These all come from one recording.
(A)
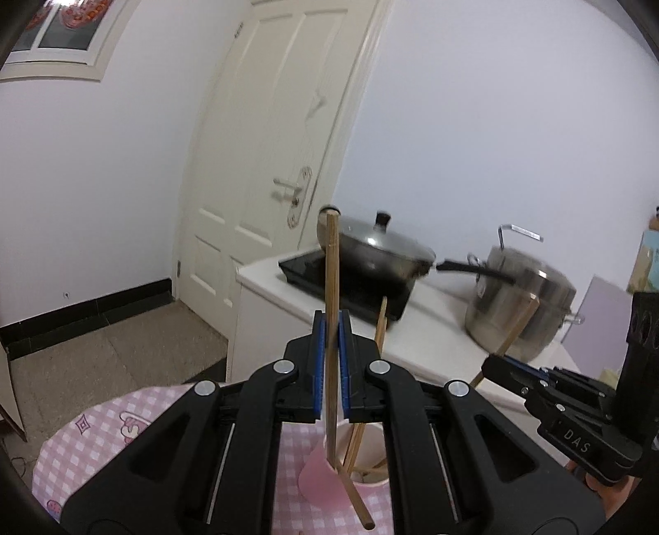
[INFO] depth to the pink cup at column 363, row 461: 21.9 centimetres
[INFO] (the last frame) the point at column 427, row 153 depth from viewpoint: 77.7 centimetres
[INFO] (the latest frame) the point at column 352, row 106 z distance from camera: 84.3 centimetres
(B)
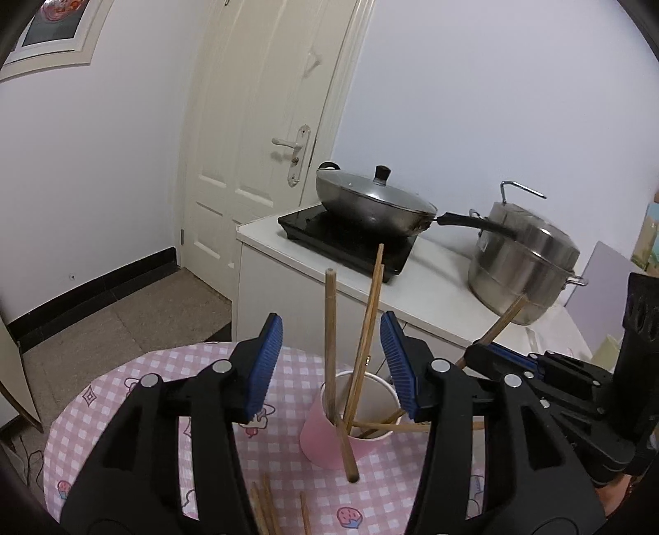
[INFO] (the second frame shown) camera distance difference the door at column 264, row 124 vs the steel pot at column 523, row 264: 53.6 centimetres
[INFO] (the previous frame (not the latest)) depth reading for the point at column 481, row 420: 5.2 centimetres
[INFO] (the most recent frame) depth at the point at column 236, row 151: 107.9 centimetres
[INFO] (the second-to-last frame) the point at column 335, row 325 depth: 11.1 centimetres
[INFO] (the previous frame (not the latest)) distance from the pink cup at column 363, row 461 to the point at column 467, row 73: 108.9 centimetres
